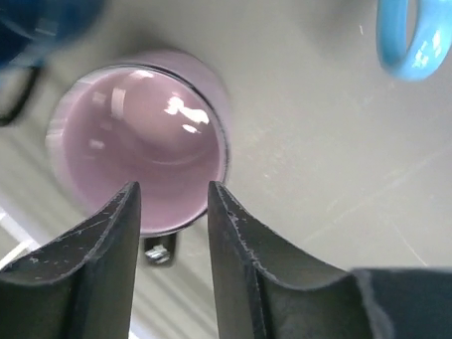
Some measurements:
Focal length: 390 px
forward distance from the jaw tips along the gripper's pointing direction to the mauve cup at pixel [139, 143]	8.5cm
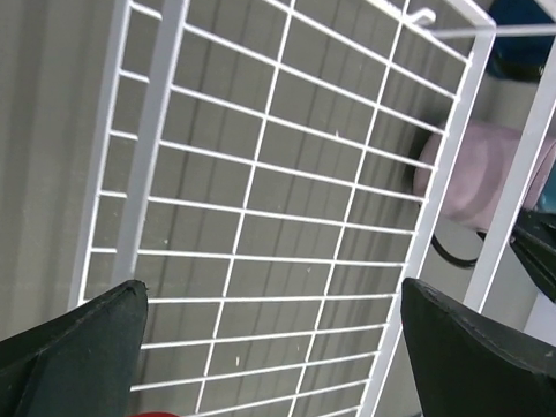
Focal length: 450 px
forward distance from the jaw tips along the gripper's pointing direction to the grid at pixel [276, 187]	14.5cm
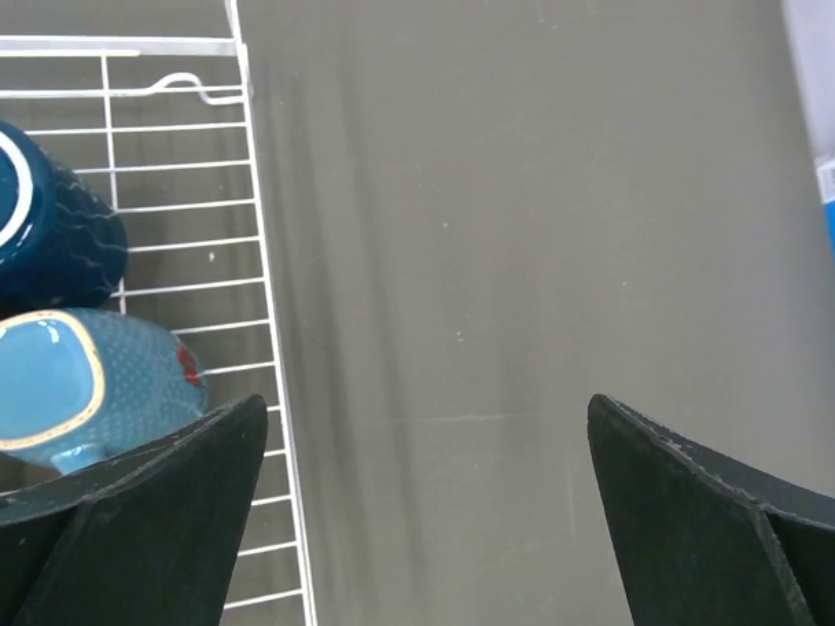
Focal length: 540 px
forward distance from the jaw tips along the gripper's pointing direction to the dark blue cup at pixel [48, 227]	11.1cm
